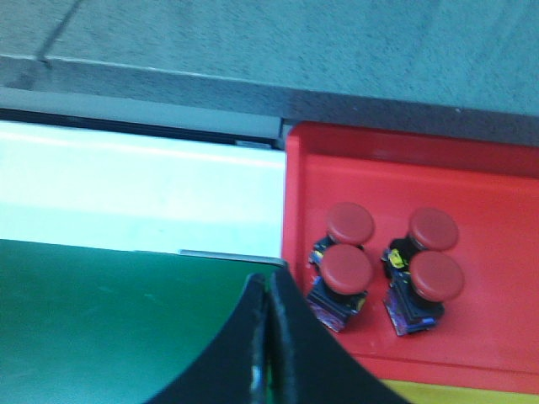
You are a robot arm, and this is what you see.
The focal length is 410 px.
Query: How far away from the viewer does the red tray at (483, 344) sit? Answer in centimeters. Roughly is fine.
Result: Around 34 centimeters
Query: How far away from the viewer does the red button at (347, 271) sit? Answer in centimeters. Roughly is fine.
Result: Around 29 centimeters
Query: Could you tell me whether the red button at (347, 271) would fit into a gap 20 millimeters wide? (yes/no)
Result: No
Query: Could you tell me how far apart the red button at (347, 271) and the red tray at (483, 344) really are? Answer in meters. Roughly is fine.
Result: Around 0.15 meters
